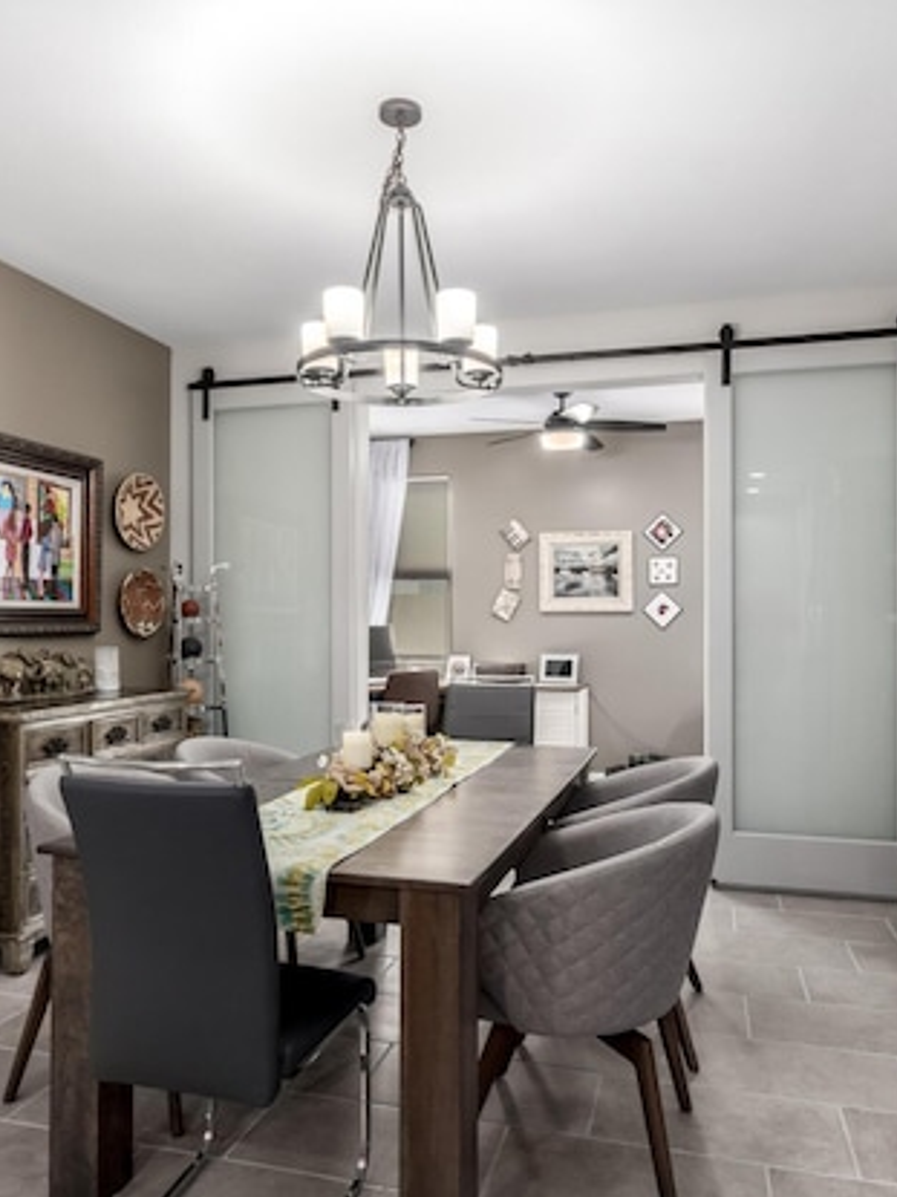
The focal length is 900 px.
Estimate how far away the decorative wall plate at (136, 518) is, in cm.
451.2
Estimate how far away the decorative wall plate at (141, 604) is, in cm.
448.8
